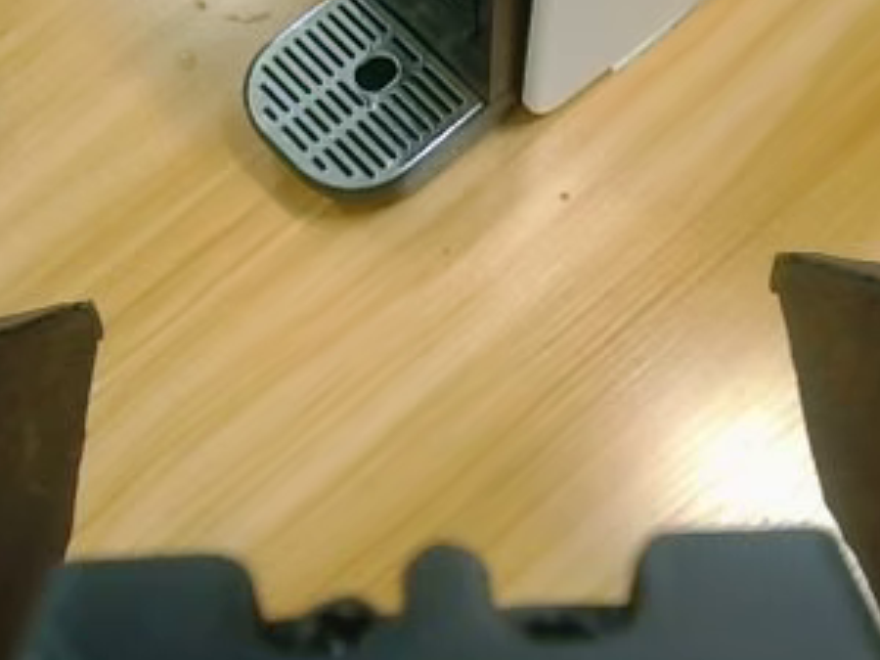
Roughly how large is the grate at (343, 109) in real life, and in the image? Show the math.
Actual size ≈ 7.5 cm
Opposite edges: (289, 163), (416, 37)
Size in the image = √((416 − 289)² + (163 − 37)²) = 179 px
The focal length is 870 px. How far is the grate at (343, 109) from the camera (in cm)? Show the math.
Depth = focal length × actual size / size in the image = 870 × 7.5 / 179 = 36.5 cm
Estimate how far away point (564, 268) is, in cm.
35.7
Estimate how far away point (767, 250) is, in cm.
35.7
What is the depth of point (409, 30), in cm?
35.8
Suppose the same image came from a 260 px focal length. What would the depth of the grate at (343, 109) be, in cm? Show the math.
Depth = focal length × actual size / size in the image = 260 × 7.5 / 179 = 10.9 cm
